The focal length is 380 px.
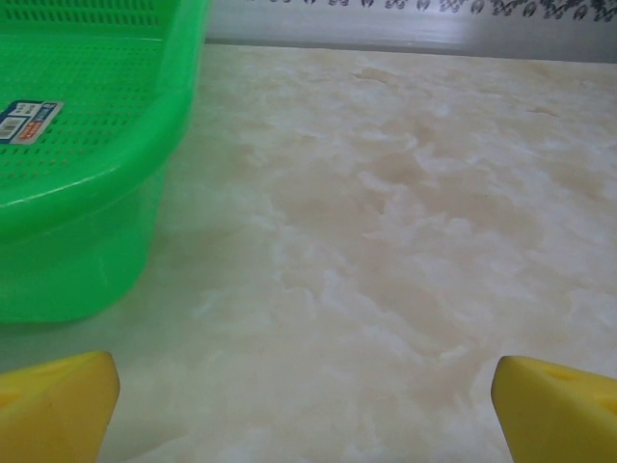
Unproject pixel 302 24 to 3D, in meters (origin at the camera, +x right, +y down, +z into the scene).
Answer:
(0.000, -0.219, 0.392)

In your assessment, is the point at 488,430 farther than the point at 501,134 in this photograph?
No

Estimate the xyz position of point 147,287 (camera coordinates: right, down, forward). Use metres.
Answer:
(-0.076, 0.026, 0.186)

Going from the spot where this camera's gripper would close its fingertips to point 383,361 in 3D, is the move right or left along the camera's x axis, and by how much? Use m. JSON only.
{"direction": "right", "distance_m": 0.035}

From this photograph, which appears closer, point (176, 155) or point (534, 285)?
point (534, 285)

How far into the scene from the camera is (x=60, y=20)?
0.348 meters

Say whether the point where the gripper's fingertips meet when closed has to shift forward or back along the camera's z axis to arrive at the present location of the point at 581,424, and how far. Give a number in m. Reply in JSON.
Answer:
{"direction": "back", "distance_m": 0.028}

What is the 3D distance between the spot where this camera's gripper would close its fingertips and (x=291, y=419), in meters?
0.069

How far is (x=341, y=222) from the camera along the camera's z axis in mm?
225

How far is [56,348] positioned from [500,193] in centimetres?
26.9

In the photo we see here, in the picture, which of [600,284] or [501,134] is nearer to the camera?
[600,284]

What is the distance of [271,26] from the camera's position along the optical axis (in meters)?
0.391

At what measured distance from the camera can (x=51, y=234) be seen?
4.38 inches

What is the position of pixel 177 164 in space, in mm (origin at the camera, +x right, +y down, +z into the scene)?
(-82, -46, 250)

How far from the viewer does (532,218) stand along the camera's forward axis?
240 millimetres

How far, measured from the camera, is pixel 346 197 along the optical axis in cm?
24.0

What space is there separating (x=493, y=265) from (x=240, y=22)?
0.339 metres

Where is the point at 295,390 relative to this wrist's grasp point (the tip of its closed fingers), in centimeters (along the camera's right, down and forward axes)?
(-0.4, 3.0, 6.4)

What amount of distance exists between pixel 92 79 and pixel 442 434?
1.132 ft

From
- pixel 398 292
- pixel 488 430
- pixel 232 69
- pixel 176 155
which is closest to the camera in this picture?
pixel 488 430

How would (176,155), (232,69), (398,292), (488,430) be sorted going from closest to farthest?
(488,430), (398,292), (176,155), (232,69)

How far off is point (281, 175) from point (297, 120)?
0.227 ft

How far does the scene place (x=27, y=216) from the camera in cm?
8.9

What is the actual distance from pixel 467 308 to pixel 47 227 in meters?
0.181

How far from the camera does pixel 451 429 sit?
0.151 m

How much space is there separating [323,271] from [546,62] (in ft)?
1.303

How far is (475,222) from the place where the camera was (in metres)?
0.234
